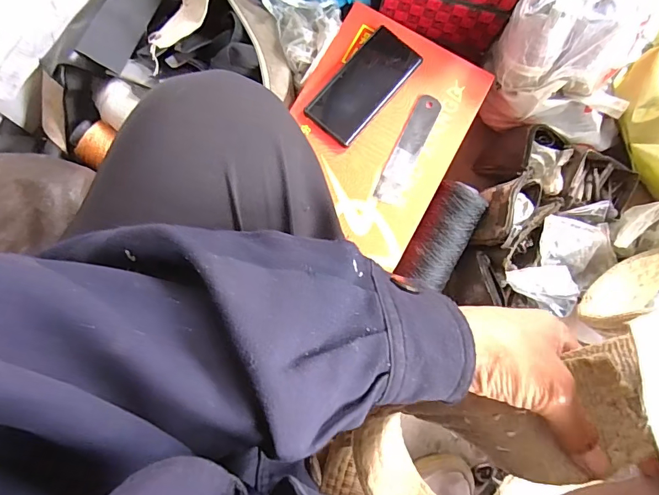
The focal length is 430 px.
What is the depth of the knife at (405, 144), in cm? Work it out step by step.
Edges: (430, 96), (384, 202)
Physical size across the line of sight ≈ 14.9 cm
Size in pixels = √((430 − 384)² + (202 − 96)²) = 116 px
Depth = focal length × physical size / size in pixels = 430 × 14.9 / 116 = 55.2 cm
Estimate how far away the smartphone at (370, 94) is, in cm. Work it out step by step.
Edges: (402, 42), (324, 131)
Physical size across the line of sight ≈ 15.3 cm
Size in pixels = √((402 − 324)² + (131 − 42)²) = 118 px
Depth = focal length × physical size / size in pixels = 430 × 15.3 / 118 = 55.8 cm
